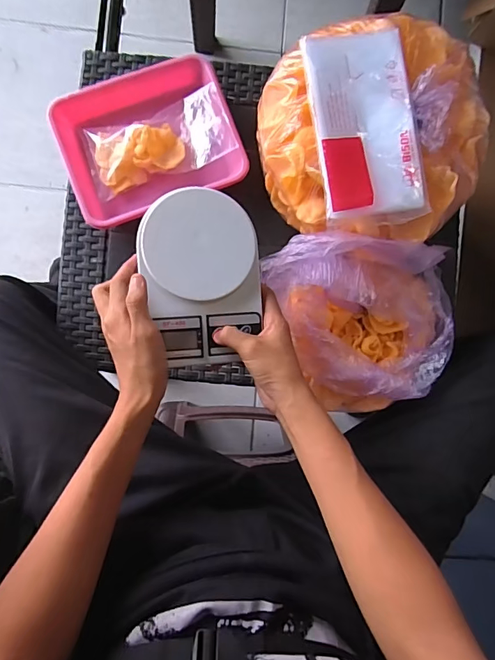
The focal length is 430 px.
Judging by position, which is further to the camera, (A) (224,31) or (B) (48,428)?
(A) (224,31)

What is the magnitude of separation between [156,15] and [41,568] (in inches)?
46.70

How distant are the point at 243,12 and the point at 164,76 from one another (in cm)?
66.4

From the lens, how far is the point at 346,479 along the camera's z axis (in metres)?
0.383

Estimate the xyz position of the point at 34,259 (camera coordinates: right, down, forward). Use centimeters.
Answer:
(-51.1, -17.0, 102.3)

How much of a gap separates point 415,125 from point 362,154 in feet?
0.228

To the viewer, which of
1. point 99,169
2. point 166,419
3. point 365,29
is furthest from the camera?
point 166,419

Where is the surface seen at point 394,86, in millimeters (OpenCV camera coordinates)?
(159, -263, 460)

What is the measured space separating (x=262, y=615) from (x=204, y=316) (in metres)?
0.271

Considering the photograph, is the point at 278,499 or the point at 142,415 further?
the point at 278,499

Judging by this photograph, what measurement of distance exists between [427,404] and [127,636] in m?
0.385

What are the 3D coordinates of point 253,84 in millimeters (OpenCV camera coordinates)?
(8, -346, 599)

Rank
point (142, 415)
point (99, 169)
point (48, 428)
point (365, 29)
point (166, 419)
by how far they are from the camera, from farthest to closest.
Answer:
point (166, 419) > point (99, 169) > point (365, 29) > point (48, 428) > point (142, 415)

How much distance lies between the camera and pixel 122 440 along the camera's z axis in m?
0.379

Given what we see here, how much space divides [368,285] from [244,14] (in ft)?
3.055

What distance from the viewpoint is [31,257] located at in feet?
3.347

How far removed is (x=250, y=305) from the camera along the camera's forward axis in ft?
1.511

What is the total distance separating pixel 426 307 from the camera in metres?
0.533

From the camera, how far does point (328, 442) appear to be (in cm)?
39.9

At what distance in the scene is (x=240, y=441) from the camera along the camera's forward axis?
101.1 centimetres

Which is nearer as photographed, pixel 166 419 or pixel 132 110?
pixel 132 110

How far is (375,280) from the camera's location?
1.654 feet

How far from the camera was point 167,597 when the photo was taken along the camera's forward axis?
1.160 ft
